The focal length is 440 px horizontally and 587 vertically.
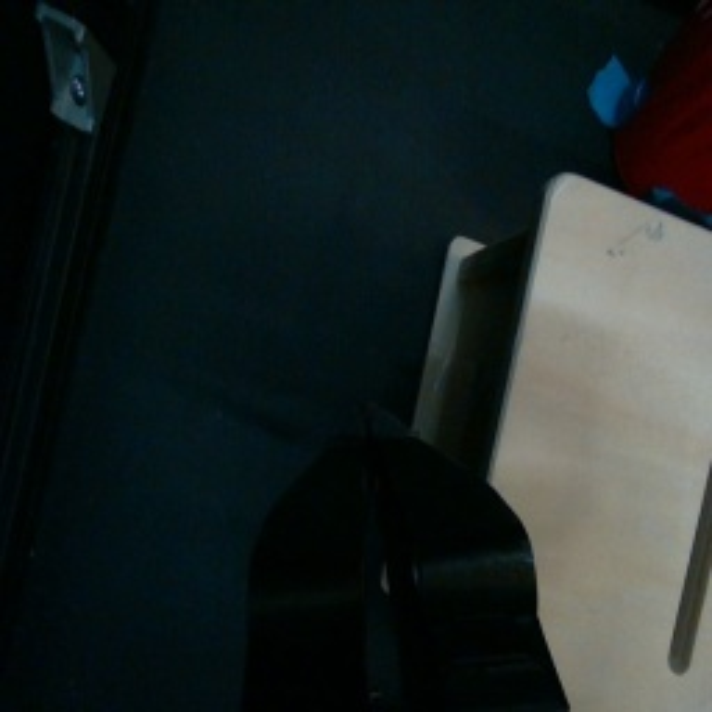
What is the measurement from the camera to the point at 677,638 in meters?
0.152

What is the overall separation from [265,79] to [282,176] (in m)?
0.041

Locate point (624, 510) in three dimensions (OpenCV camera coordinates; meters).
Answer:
(0.092, 0.039, 0.149)

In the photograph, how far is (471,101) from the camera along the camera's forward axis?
0.250 metres

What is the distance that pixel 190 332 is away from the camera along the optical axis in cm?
24.1

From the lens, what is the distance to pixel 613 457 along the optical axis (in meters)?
0.147

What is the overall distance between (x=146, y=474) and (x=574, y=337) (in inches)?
8.70

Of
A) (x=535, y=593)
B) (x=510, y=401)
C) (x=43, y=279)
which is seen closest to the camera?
(x=535, y=593)

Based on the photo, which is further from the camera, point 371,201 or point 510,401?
point 371,201

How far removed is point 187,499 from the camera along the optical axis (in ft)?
0.806

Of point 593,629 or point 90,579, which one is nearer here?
point 593,629

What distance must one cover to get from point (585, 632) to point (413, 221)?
17.2 centimetres

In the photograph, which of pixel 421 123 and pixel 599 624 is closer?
pixel 599 624

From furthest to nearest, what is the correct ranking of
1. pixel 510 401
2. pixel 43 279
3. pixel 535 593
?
1. pixel 43 279
2. pixel 510 401
3. pixel 535 593

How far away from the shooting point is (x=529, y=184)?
0.841ft

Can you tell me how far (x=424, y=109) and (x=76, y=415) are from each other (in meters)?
0.232

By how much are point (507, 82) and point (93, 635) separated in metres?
0.337

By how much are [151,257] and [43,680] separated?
18.9 centimetres

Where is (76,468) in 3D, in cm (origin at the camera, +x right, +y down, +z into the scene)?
(-15.5, 4.5, 23.9)

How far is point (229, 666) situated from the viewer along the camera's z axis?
25.3 centimetres

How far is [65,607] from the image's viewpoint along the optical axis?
0.796ft

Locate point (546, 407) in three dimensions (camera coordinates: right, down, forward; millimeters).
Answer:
(63, 12, 144)

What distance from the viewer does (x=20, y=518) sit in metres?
0.233
